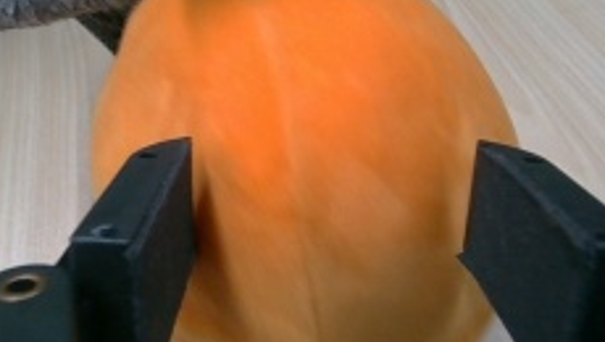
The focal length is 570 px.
dist the spot at <561, 293> to the orange ball at pixel <311, 180>: 3.9 centimeters.
depth order the orange ball at pixel <311, 180> vs the spot at <96, 64> - farther: The spot at <96, 64>.
the spot at <501, 51> / the spot at <145, 195> distance: 26.2 centimeters.
viewer distance to the spot at <145, 195>: 7.9 centimeters.
3D distance between the spot at <485, 227> and the spot at <88, 217>: 6.3 centimeters.
farther-by the spot at <501, 51> vs the spot at <88, 217>: 22.6 centimeters.
